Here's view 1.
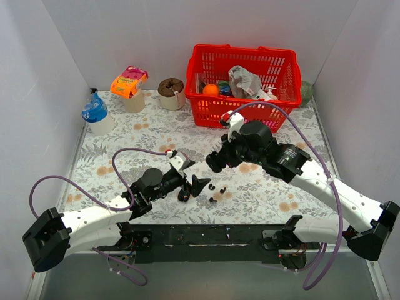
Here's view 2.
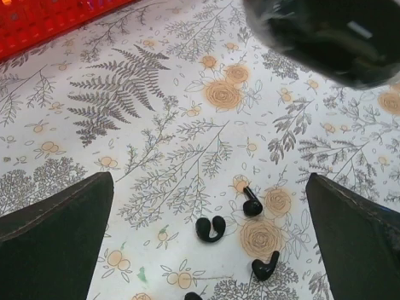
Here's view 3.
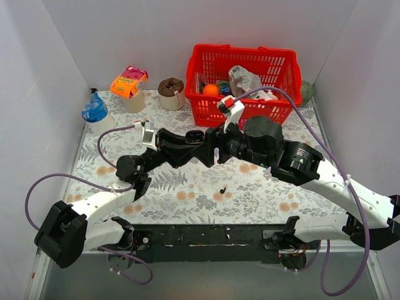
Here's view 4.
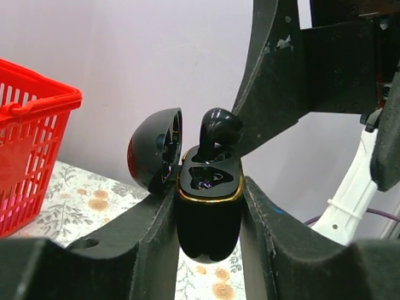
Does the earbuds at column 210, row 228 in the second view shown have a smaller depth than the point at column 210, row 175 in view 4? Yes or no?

no

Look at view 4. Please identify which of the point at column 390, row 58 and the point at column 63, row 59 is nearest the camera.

point at column 390, row 58

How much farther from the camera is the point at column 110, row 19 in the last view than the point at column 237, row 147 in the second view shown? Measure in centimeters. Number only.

36.3

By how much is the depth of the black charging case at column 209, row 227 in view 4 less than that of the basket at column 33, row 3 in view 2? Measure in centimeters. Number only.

23.8

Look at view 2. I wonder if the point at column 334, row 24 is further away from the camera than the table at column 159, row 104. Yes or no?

no

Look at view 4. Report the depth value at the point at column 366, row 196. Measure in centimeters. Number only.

47.1

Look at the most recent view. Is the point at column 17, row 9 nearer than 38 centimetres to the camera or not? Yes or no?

no

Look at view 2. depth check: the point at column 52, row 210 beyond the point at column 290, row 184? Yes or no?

no

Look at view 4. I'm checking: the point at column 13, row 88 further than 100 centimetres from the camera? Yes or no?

no

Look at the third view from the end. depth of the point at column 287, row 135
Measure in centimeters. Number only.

37.0

